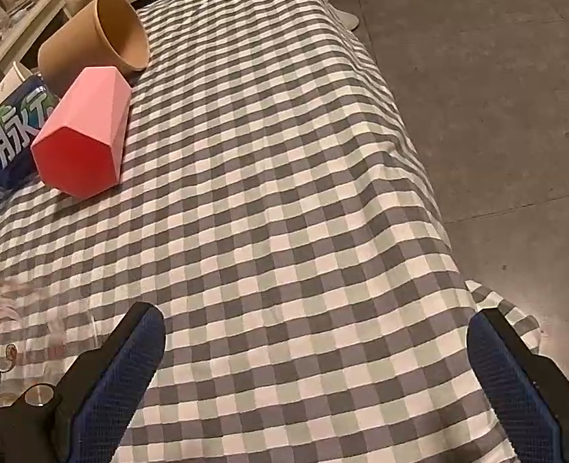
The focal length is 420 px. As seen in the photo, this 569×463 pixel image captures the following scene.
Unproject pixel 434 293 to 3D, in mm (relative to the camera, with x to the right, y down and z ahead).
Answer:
(64, 27, 173)

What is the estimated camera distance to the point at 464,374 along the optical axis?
15.1 cm

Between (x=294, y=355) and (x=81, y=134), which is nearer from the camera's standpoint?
(x=294, y=355)

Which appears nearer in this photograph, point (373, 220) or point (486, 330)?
point (486, 330)

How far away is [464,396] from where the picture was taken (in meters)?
0.146

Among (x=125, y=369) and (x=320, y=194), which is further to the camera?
(x=320, y=194)

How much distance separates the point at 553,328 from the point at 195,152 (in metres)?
0.622

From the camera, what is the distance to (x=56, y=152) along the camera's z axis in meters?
0.253

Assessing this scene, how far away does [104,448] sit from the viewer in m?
0.075

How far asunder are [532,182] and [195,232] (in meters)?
0.729

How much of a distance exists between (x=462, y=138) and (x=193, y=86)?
0.691 meters

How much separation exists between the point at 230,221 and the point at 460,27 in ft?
3.619

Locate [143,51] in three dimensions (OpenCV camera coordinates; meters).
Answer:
(-0.145, -0.176, 0.379)

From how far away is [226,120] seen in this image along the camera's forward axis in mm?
281

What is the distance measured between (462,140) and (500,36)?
411 mm

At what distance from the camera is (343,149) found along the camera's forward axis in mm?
231

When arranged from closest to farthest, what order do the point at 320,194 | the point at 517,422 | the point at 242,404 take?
the point at 517,422 → the point at 242,404 → the point at 320,194

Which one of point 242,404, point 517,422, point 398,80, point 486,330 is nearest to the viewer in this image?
point 517,422

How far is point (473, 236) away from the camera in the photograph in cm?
71.8

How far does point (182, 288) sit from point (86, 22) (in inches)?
10.21

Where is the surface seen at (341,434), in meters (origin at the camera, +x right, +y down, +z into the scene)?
(0.021, 0.082, 0.155)

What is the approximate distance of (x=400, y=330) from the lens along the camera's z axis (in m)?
0.170

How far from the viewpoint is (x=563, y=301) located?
0.595 m
